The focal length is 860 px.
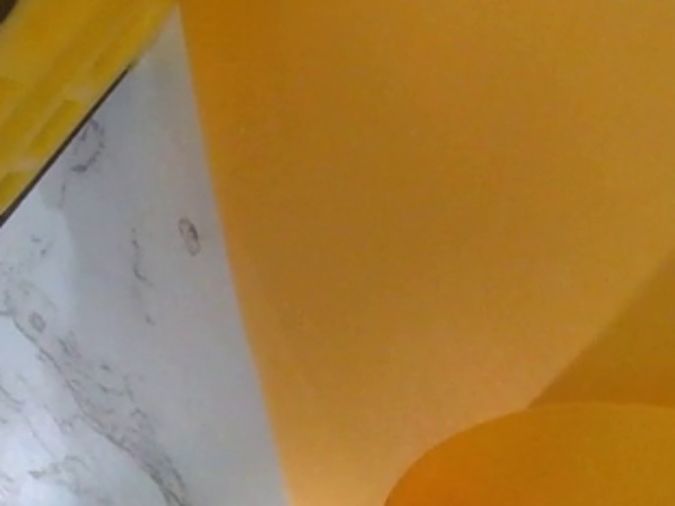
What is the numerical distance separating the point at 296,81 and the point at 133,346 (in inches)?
2.35

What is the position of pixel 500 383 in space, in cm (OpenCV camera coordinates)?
(1.6, 1.3, 8.4)

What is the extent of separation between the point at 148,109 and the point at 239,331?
32 millimetres

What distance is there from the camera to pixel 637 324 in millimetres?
71

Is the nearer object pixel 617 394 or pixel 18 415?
pixel 617 394

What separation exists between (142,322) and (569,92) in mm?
81

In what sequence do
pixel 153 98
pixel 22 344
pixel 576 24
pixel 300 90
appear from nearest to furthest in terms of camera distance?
1. pixel 576 24
2. pixel 300 90
3. pixel 153 98
4. pixel 22 344

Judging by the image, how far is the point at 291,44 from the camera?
9.2 cm

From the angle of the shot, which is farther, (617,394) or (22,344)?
(22,344)

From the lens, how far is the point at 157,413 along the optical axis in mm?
135

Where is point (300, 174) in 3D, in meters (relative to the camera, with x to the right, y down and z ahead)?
(-0.004, -0.009, 0.097)

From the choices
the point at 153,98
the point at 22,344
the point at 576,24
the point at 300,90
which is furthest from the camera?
the point at 22,344

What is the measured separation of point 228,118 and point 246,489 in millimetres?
53

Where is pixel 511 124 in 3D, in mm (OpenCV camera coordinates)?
(15, -11, 75)

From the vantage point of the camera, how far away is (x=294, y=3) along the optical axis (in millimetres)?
90

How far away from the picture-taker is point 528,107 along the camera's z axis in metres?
0.073

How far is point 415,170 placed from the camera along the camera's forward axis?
0.084 meters

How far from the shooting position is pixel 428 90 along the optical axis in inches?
3.18

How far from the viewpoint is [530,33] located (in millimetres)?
71

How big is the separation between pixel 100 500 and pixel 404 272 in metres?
0.097

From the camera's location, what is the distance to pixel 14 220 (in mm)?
155

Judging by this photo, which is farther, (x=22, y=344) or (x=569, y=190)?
(x=22, y=344)
